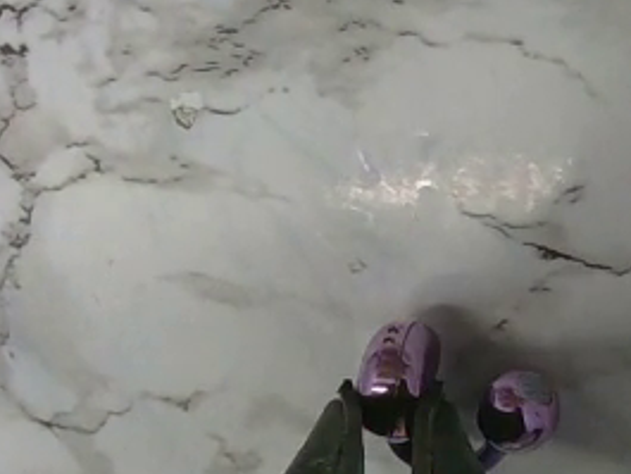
Is the spot at 539,403 out past 300 mm from the camera? -> No.
Verify: the spot at 491,125 has smaller depth from the camera than the spot at 165,320. -> Yes.
Let me know the depth of the spot at 101,189. Report lengths in mm. Just the number. -> 177
Estimate depth: the spot at 220,170. Report lengths in mm. Just the number. -> 161
